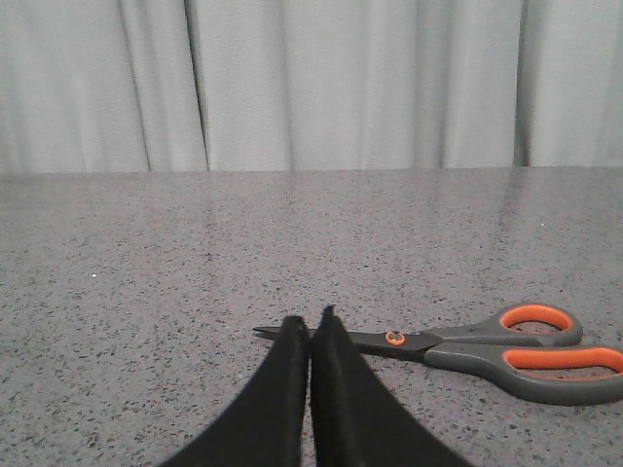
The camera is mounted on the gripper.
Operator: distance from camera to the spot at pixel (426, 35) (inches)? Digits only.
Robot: 22.5
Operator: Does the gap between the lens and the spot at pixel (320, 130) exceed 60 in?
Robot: no
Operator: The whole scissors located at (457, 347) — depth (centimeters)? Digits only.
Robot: 25.6
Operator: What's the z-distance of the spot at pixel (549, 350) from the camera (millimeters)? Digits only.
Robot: 255
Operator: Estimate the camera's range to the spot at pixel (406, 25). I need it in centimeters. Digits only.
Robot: 54.4
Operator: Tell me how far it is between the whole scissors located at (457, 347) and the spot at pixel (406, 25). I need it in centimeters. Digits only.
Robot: 40.5
